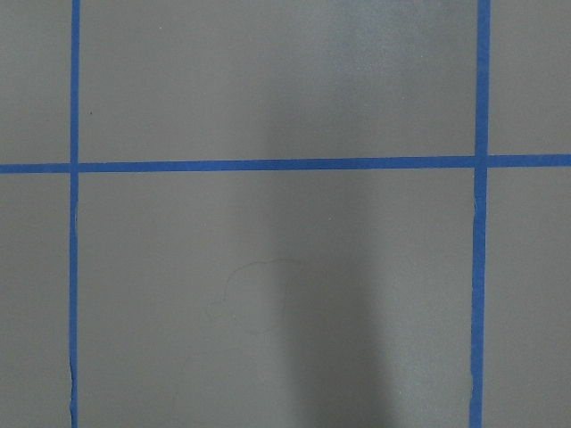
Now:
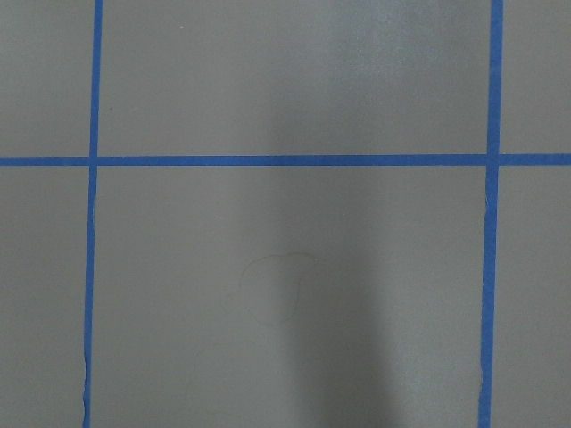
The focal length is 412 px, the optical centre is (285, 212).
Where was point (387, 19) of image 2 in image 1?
[371, 17]
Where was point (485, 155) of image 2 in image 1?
[473, 157]
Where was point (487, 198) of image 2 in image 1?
[476, 201]
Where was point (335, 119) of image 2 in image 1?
[320, 121]
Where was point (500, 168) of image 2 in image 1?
[489, 169]
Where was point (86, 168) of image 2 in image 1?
[67, 174]
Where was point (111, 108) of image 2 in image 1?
[91, 112]
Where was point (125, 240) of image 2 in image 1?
[108, 248]
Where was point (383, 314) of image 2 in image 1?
[371, 320]
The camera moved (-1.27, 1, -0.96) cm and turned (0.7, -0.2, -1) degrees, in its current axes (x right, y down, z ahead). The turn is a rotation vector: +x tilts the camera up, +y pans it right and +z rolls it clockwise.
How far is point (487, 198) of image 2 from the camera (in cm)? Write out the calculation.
Match in image 1: (476, 201)
Lens distortion: small
Without the rotation = (476, 201) rotated by (-0.7, 0.2, 1) degrees = (478, 209)
Parallax in y = 209 - 198 = 11 px
Pixels from centre = 209 - 212 = -3 px
Depth = (focal length × move down - pixels from centre × move ahead) / parallax = (412 × 1 - (-3) × (-0.96)) / 11 = (412 - 2.88) / 11 = 409.12 / 11 = 37.2 cm
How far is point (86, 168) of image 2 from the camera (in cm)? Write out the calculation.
Match in image 1: (67, 174)
Lens distortion: small
Without the rotation = (67, 174) rotated by (-0.7, 0.2, 1) degrees = (70, 175)
Parallax in x = 70 - 86 = -16 px
Pixels from centre = 70 - 285 = -215 px
Depth = (focal length × move right - pixels from centre × move ahead) / parallax = (412 × (-1.27) - (-215) × (-0.96)) / (-16) = (-523.24 - 206.4) / (-16) = -729.64 / (-16) = 45.6 cm
